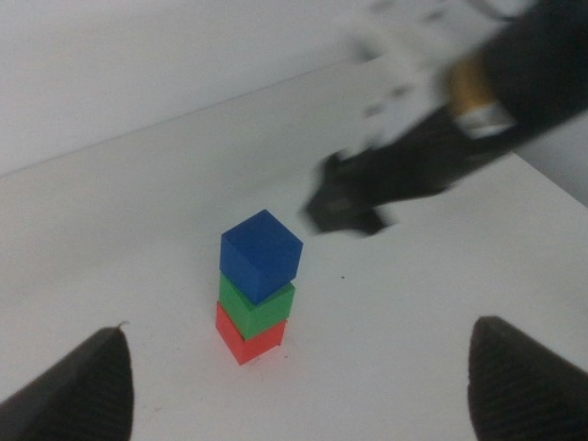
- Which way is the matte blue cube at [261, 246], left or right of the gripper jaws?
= left
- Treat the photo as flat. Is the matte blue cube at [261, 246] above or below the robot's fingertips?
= above
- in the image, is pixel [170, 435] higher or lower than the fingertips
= lower
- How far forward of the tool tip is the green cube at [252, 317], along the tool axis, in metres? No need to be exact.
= 0.32
